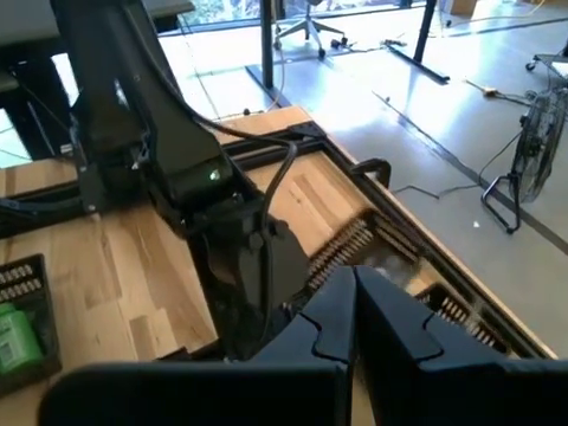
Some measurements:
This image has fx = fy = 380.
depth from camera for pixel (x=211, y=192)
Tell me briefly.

It's roughly 34.0 cm from the lens.

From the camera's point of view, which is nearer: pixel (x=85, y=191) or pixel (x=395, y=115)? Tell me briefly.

Pixel (x=85, y=191), by the look of it.

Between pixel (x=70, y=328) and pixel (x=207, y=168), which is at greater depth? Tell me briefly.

The more distant is pixel (x=70, y=328).

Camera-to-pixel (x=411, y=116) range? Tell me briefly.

Maybe 254.7 cm.

